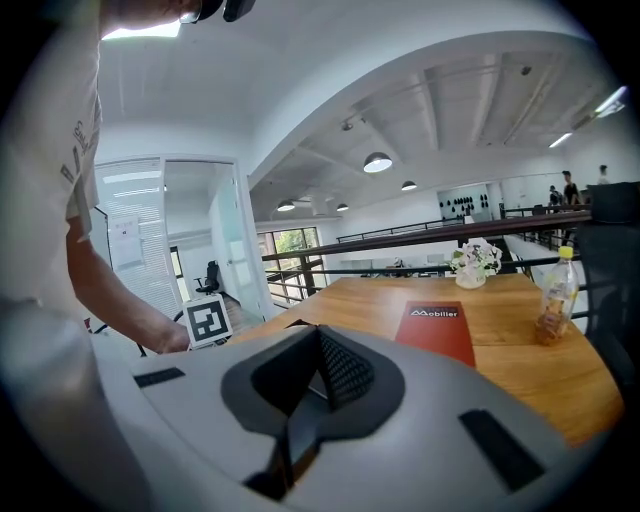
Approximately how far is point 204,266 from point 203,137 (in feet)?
11.947

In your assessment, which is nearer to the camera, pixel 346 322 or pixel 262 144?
pixel 346 322

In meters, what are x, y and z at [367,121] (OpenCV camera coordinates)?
(1.061, -3.039, 2.763)

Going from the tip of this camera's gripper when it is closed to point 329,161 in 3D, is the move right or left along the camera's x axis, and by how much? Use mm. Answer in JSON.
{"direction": "right", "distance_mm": 255}

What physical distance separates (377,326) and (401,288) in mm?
304

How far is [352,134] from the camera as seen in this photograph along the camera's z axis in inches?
134.94

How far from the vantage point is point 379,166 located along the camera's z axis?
8.152ft

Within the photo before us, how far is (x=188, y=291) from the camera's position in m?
3.420

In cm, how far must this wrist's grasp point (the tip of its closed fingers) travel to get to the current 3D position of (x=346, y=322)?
43.5

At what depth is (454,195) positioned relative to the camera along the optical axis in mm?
5216

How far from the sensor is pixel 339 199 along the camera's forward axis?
7.201 metres

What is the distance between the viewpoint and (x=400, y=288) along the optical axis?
0.647 meters

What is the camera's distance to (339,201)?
7.282 m

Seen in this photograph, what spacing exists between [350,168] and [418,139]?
8.377ft

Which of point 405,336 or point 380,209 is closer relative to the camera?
point 405,336

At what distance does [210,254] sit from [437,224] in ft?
28.032

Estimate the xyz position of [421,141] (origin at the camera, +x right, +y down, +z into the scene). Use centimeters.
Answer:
(330.9, -369.1, 378.4)

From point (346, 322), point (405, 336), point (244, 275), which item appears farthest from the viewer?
point (244, 275)

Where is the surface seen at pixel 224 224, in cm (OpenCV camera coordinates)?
(-165.6, -48.2, 229.8)

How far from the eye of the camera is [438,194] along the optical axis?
550.4 cm

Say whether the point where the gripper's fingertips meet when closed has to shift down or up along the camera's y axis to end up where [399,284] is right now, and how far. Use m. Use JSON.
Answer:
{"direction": "down", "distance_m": 0.105}

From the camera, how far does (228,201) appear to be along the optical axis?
2025mm

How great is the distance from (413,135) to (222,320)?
582.1 cm

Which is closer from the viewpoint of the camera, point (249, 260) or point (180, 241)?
point (249, 260)

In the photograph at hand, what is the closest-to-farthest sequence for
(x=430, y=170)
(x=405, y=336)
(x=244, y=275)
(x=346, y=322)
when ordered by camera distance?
(x=405, y=336) → (x=346, y=322) → (x=244, y=275) → (x=430, y=170)

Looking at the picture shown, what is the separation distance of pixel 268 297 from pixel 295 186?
4.935 meters

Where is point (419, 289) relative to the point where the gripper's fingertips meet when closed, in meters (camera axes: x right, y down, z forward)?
(0.435, 0.108, 0.478)
